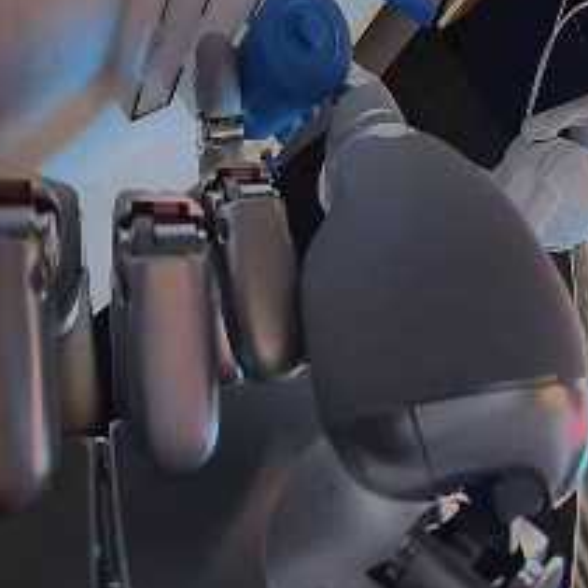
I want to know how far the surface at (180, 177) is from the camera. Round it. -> It's roughly 0.23 m from the lens.
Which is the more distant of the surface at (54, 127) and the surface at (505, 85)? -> The surface at (505, 85), by depth.
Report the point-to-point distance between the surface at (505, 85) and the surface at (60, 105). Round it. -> Around 2.88 m.
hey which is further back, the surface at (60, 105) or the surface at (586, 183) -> I think the surface at (586, 183).
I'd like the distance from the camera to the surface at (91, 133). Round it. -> Maybe 0.12 m.
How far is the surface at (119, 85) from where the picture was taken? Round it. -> Somewhere near 0.11 m.
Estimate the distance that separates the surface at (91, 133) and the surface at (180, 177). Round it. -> The distance is about 0.11 m.
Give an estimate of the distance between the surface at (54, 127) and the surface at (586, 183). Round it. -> Somewhere around 0.37 m.
